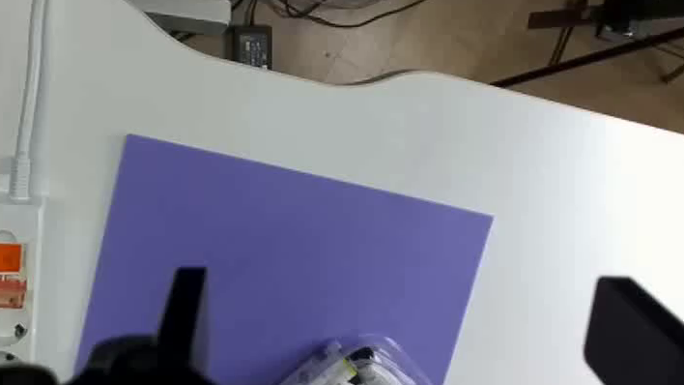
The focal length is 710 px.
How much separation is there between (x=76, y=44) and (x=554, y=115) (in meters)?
0.403

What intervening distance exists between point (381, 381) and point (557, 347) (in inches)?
7.72

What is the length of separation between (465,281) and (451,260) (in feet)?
0.083

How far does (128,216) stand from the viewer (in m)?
0.533

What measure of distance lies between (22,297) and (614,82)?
1.655 meters

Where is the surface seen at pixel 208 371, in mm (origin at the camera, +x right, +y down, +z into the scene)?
(-112, 151, 582)

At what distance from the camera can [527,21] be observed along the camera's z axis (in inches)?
67.14

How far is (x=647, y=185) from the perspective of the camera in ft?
2.278

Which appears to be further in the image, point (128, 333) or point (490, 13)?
point (490, 13)

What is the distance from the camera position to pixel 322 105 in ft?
1.864

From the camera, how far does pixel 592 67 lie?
1800mm

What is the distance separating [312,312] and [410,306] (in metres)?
0.091

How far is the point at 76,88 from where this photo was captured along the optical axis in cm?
50.1

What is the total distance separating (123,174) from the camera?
20.67 inches

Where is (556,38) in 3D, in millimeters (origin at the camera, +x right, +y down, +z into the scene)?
(499, -361, 1740)

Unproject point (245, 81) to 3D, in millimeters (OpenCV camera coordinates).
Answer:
(-74, -85, 543)

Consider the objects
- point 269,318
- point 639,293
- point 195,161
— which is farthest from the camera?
point 269,318

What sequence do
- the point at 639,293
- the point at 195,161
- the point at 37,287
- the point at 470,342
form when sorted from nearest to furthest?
the point at 639,293 → the point at 37,287 → the point at 195,161 → the point at 470,342

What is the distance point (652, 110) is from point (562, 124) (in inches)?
54.30

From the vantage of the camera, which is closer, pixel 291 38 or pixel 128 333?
pixel 128 333

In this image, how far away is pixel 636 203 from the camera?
2.281 ft

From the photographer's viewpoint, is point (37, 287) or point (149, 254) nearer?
point (37, 287)

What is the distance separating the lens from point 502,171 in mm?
639
